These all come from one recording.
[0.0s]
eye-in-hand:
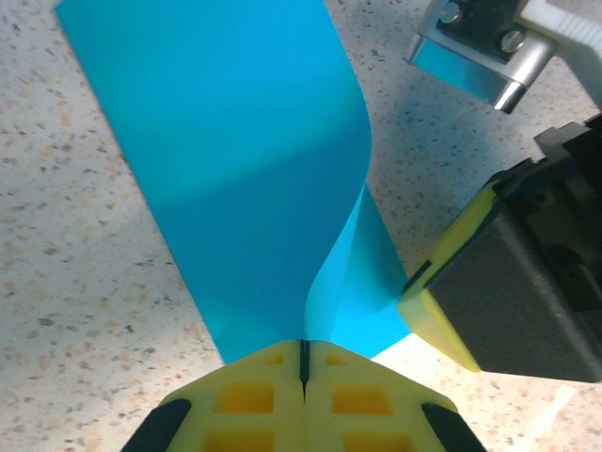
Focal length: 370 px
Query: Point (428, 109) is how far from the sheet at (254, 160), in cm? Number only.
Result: 9.9
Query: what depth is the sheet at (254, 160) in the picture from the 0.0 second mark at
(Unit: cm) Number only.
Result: 16.4
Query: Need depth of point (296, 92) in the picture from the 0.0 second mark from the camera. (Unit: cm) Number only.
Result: 17.3
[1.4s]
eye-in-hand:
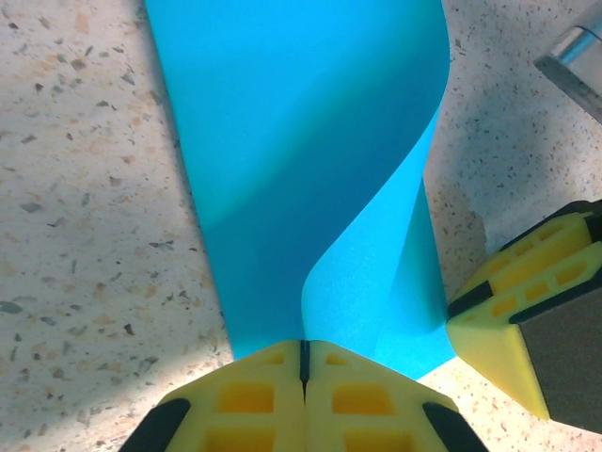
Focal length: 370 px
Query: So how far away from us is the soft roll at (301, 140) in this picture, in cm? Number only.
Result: 12.4
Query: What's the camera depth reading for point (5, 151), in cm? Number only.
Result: 9.3
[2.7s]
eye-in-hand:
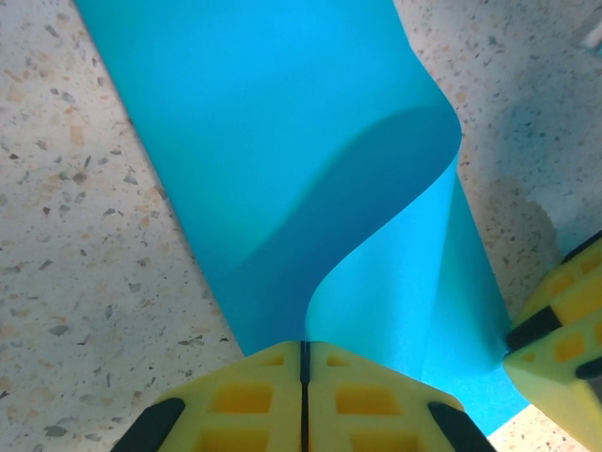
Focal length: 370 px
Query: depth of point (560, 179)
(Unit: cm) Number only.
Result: 14.7
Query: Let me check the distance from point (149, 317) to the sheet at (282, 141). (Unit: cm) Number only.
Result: 6.5
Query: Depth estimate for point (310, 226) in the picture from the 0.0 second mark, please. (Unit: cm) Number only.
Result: 16.9
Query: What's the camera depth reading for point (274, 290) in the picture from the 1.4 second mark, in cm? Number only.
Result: 12.2
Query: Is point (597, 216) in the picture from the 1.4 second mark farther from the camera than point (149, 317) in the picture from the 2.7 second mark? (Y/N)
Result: Y.
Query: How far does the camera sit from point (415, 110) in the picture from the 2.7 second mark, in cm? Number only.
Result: 12.8
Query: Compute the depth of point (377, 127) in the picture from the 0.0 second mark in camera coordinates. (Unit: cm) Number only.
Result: 18.4
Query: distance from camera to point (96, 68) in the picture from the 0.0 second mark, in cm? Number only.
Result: 14.8
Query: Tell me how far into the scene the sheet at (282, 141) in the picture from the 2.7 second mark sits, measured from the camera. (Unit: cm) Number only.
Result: 11.4
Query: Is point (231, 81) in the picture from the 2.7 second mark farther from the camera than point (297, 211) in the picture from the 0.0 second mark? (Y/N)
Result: N.
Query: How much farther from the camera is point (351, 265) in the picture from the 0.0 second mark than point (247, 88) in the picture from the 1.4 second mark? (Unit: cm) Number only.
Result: 5.6
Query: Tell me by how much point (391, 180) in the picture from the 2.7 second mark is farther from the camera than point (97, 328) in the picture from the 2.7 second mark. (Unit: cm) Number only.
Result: 2.6
